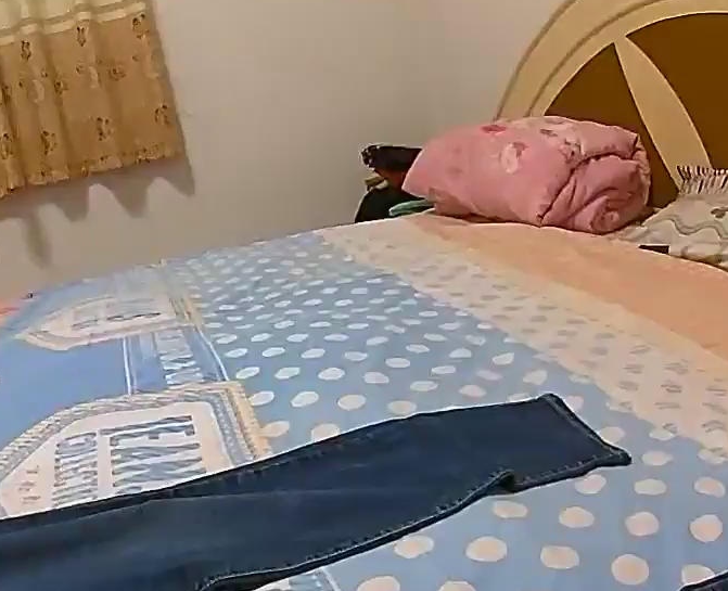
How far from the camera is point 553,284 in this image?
3.771ft

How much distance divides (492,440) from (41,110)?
2020 mm

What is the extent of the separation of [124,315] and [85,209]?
49.99 inches

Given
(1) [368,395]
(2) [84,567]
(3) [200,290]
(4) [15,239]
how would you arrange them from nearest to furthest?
(2) [84,567], (1) [368,395], (3) [200,290], (4) [15,239]

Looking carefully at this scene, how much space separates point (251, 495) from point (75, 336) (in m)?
0.632

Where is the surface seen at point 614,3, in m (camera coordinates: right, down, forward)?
(0.690, -0.793, 1.560)

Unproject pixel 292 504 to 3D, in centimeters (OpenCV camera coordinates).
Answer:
(-6.1, 18.3, 56.0)

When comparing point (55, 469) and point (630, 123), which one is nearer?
point (55, 469)

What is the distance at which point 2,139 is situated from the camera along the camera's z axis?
1.965 m

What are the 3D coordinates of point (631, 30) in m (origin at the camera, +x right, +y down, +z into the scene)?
(0.717, -0.709, 1.538)

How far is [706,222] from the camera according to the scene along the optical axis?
1.226m

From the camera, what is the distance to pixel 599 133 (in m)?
1.581

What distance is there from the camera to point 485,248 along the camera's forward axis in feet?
4.649

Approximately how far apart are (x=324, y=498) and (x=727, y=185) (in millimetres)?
1243

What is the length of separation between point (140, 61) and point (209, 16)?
1.051ft

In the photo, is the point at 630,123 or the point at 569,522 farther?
the point at 630,123

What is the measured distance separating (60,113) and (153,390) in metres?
1.660

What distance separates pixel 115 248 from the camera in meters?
2.333

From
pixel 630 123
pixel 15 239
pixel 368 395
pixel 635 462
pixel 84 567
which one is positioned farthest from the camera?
pixel 15 239

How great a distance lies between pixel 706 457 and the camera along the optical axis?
569mm

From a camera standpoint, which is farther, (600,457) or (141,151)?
(141,151)

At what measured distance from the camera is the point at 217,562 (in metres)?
0.482

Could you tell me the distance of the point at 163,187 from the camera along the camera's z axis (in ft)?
7.731
